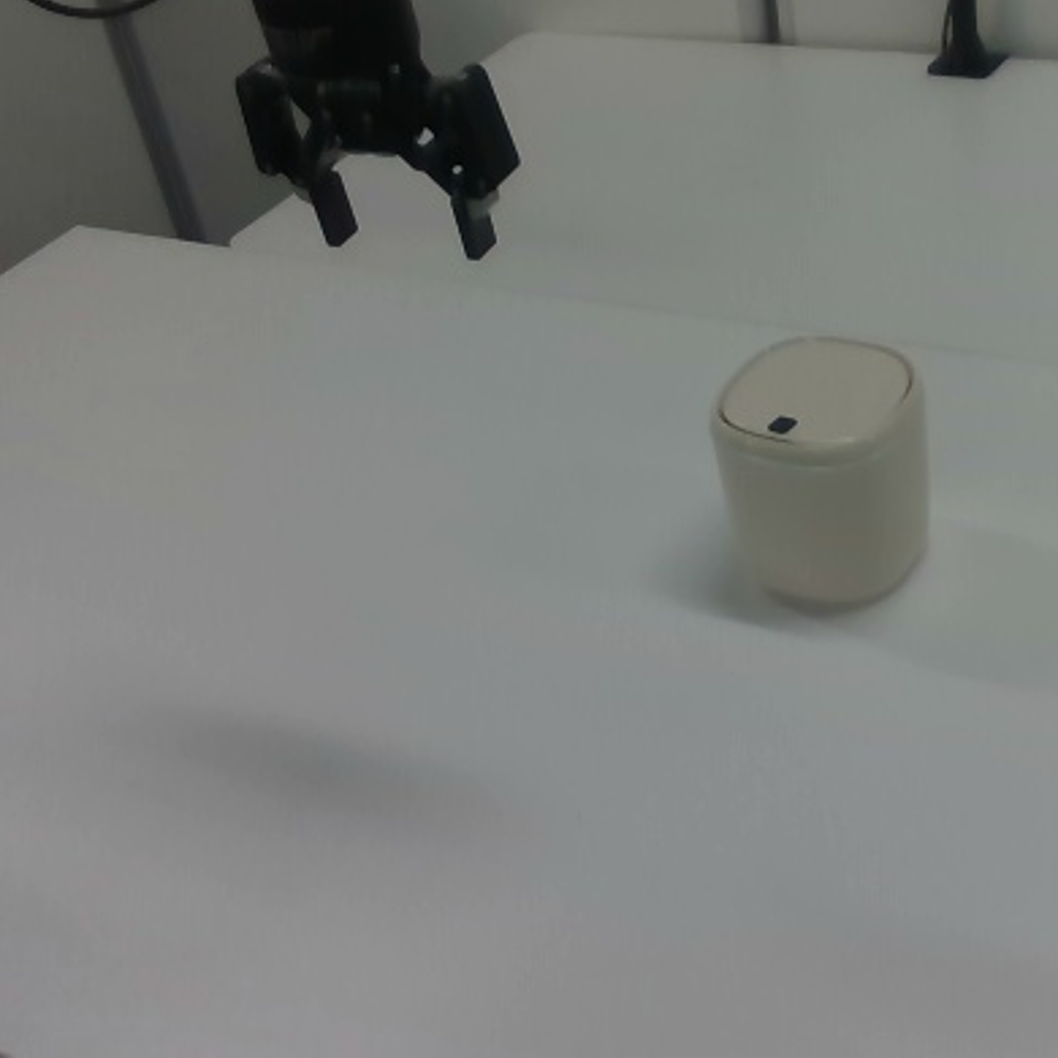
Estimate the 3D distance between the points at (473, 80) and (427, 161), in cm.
4.9
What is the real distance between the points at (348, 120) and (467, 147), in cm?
7.1
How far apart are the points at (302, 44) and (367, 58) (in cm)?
3.1
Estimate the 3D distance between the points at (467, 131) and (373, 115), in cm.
5.1
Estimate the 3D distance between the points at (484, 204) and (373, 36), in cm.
10.9
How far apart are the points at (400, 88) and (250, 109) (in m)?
0.101
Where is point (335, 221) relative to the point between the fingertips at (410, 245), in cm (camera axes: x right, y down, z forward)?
-4.3, -1.4, 0.6
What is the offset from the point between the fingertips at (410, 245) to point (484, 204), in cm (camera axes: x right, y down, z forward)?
4.6, -1.8, -3.6
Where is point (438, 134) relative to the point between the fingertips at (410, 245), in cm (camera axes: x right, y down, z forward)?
2.2, -5.4, -4.1
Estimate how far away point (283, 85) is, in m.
0.865
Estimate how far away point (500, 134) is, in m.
0.844
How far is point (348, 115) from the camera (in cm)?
85.0
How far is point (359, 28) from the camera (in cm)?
79.8
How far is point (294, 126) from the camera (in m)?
0.897
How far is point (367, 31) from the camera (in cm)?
80.1
